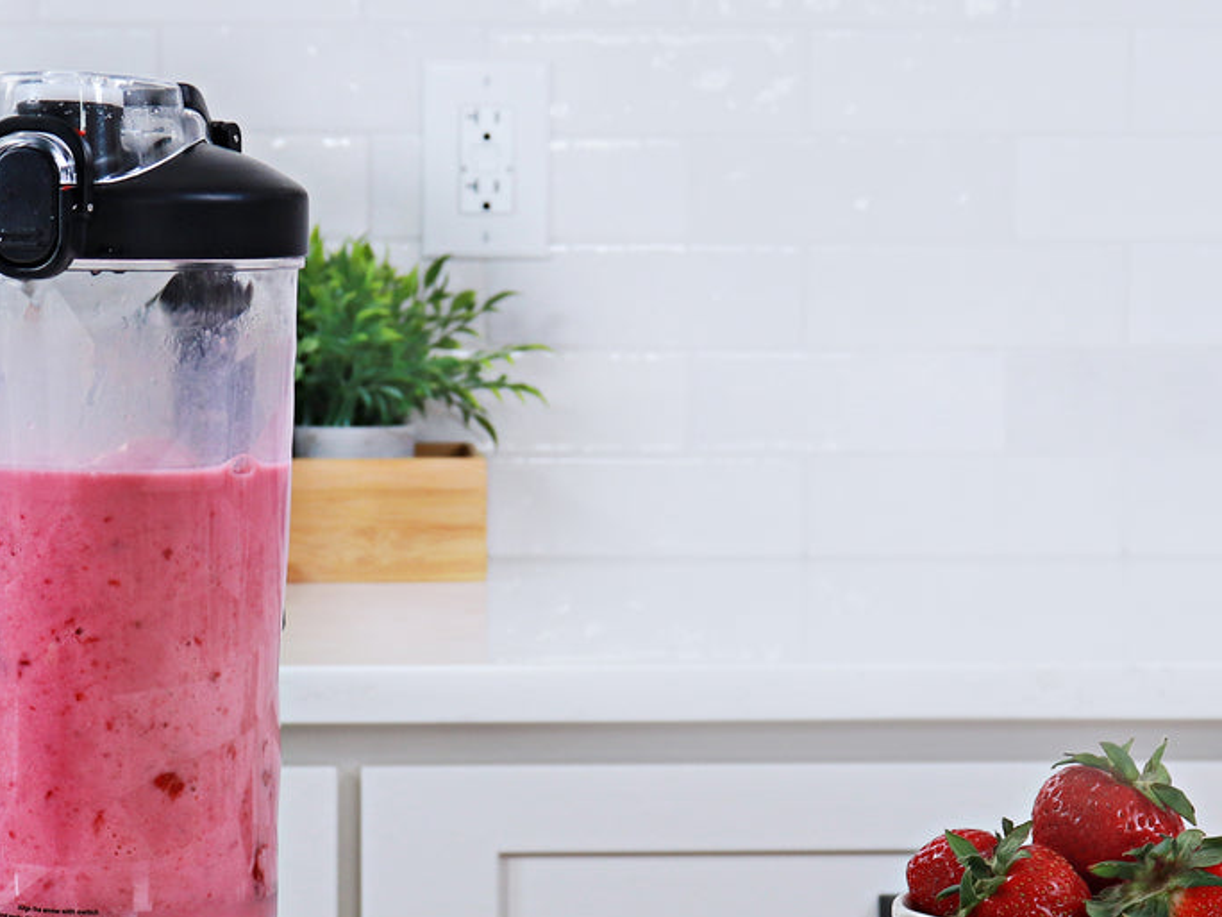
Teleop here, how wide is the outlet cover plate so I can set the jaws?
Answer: Around 7.5 cm across.
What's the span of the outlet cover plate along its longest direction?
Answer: Somewhere around 11.8 cm.
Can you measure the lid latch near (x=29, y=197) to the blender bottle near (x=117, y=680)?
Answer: That's roughly 10.7 cm.
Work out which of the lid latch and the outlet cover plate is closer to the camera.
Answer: Looks like the lid latch.
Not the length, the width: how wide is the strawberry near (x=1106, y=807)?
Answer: The strawberry near (x=1106, y=807): about 3.7 cm.
